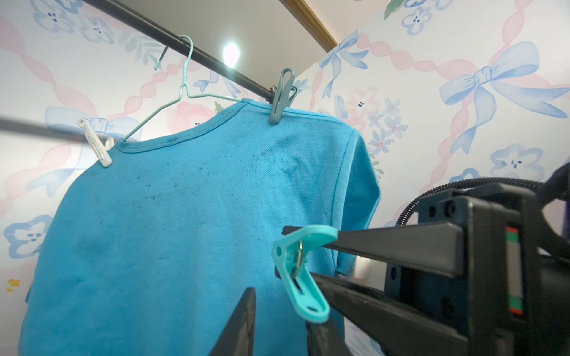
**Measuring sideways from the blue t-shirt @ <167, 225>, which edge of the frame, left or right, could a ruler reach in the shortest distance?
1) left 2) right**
1) left

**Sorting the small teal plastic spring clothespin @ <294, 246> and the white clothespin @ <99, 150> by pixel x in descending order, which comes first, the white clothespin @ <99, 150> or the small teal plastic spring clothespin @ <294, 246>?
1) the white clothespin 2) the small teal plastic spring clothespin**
2) the small teal plastic spring clothespin

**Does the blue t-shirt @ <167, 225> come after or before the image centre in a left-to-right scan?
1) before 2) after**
1) before

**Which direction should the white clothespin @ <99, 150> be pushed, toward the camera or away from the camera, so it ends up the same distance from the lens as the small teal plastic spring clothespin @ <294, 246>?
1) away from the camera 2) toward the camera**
2) toward the camera

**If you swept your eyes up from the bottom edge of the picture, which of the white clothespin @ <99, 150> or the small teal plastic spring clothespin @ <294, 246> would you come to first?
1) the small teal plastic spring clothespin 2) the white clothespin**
1) the small teal plastic spring clothespin

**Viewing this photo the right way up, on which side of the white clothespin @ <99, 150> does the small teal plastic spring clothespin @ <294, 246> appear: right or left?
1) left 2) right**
2) right

